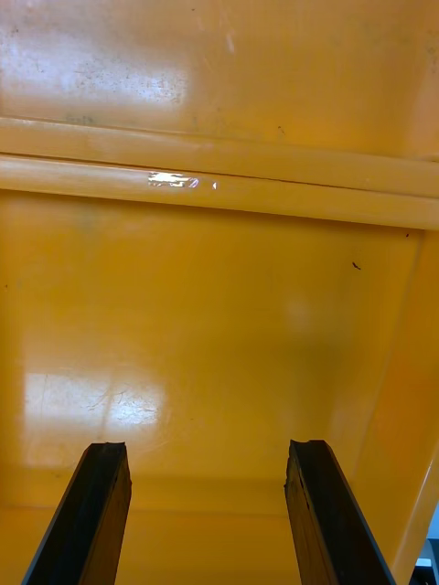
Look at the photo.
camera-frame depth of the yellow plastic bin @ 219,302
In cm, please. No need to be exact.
The z-distance from the camera to the yellow plastic bin @ 219,302 is 25 cm.
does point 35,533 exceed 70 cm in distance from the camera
no
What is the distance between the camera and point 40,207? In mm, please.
Point 40,207 has a depth from the camera of 226 mm.
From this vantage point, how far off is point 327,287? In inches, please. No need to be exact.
From where the picture was taken, point 327,287 is about 10 in away.
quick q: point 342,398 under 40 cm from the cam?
yes
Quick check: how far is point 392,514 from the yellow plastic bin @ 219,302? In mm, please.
The direct distance between point 392,514 and the yellow plastic bin @ 219,302 works out to 195 mm.
